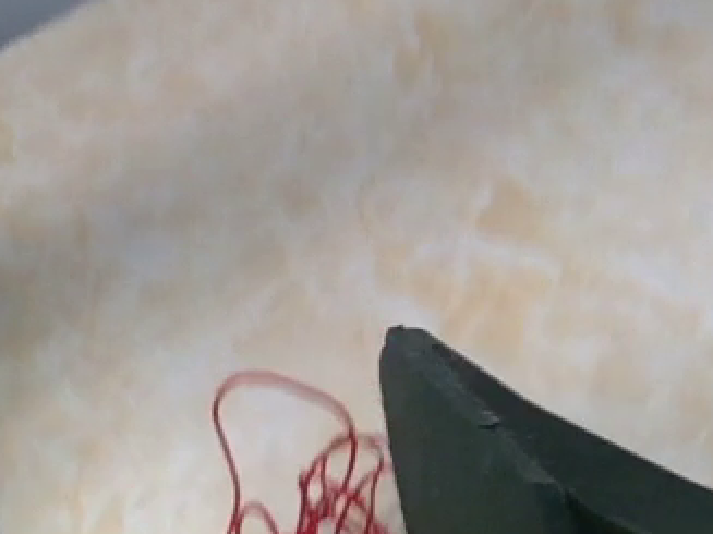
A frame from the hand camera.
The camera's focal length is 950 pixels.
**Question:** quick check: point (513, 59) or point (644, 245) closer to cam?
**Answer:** point (644, 245)

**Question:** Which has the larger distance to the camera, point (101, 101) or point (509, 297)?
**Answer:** point (101, 101)

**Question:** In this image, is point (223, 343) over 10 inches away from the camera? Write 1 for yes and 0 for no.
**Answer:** 1

